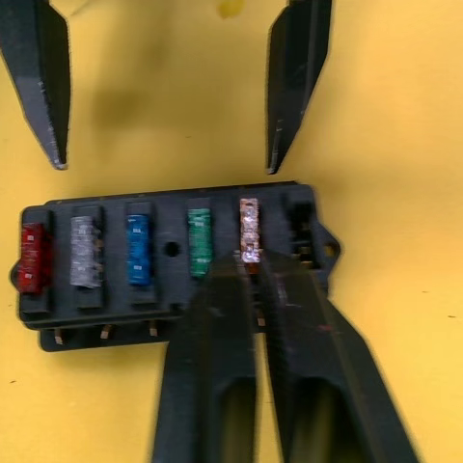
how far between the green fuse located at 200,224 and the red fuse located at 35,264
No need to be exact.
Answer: 5cm
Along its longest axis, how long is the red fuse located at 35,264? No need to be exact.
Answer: 2cm
